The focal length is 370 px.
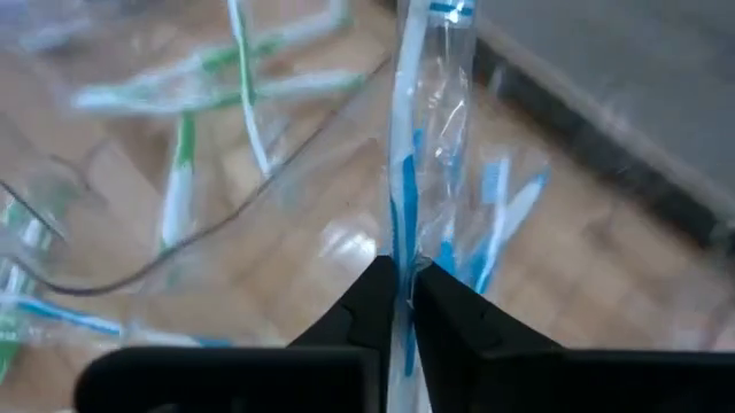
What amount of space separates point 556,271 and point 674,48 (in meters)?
0.180

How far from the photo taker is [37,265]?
229 mm

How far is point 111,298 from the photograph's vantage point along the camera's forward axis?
0.228 metres

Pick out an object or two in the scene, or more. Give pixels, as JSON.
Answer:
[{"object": "blue toothbrush", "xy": [404, 182]}]

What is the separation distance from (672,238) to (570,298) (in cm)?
8.4

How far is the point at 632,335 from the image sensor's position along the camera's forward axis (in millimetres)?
223

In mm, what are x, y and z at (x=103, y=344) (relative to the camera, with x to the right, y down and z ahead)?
(-156, 81, 219)

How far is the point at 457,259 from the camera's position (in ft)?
0.746

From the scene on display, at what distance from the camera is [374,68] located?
0.929 ft

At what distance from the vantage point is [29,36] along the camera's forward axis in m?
0.284

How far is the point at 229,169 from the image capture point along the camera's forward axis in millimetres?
257

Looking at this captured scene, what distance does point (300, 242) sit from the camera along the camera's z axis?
24.0cm

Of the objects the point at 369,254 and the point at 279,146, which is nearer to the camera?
the point at 369,254

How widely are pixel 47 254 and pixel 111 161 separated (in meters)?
0.071

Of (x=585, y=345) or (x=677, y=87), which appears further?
(x=677, y=87)

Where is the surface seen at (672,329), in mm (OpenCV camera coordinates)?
(185, 74, 224)

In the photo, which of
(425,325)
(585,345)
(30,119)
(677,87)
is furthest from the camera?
(30,119)

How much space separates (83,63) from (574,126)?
1.205 ft
